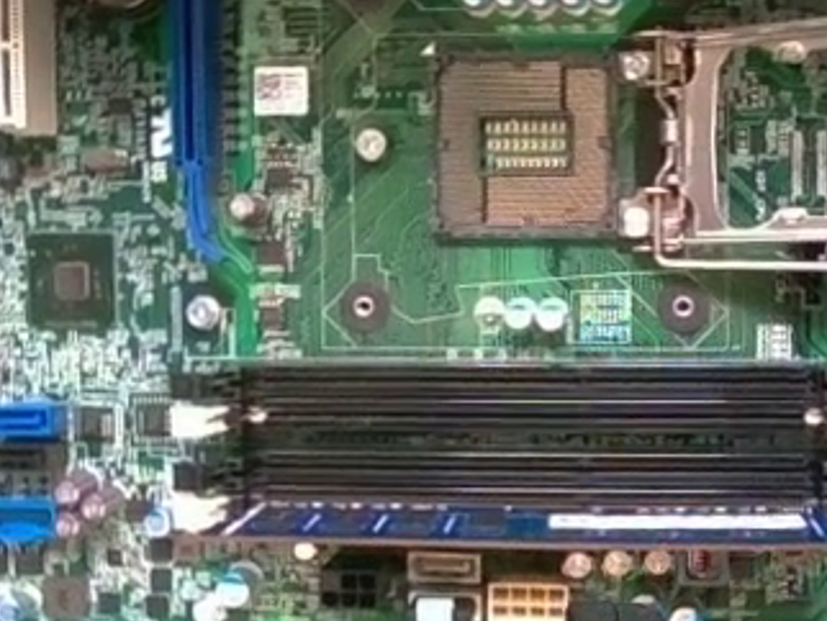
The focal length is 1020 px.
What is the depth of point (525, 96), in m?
0.235
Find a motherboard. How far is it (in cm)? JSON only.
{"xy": [365, 80], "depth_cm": 23.9}
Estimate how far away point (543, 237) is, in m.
0.237
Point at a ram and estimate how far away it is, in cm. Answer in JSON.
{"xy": [530, 522], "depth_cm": 21.9}
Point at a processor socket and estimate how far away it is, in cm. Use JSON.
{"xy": [530, 144], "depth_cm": 23.6}
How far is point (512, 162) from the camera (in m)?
0.237
